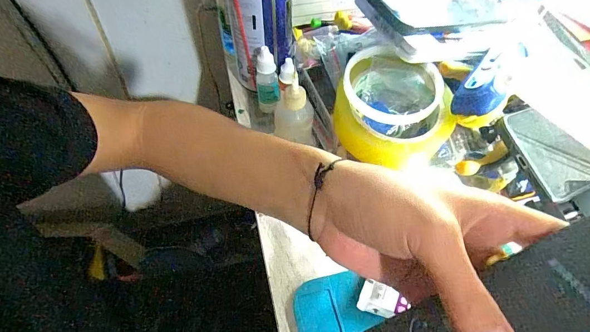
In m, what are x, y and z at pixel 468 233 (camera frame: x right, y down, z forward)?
(0.098, 0.038, 0.190)

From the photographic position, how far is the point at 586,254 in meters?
0.162

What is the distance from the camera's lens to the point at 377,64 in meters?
0.315

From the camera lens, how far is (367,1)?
0.311 m

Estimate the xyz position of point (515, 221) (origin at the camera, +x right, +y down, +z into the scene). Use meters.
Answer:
(0.123, 0.031, 0.187)

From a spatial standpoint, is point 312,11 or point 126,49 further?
point 126,49

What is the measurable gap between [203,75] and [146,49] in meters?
0.119

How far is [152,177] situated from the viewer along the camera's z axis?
948mm

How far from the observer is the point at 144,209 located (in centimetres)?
97.2

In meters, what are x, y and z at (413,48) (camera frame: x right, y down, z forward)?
(0.101, -0.099, 0.283)

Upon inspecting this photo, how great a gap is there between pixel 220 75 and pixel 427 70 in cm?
47.4

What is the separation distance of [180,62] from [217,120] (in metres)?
0.383

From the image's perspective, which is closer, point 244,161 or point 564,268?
point 564,268

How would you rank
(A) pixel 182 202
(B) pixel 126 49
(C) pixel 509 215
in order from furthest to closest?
(A) pixel 182 202 → (B) pixel 126 49 → (C) pixel 509 215

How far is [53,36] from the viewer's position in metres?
0.518

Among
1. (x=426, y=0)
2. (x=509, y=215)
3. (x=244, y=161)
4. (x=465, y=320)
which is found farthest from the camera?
(x=426, y=0)

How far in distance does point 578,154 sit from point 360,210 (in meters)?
0.216

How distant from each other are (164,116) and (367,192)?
22.9 cm

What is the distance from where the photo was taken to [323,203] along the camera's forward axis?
0.685ft

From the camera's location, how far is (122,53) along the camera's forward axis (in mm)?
601

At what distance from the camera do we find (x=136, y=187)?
94.4cm

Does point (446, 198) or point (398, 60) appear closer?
point (446, 198)

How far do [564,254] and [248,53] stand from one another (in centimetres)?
31.0
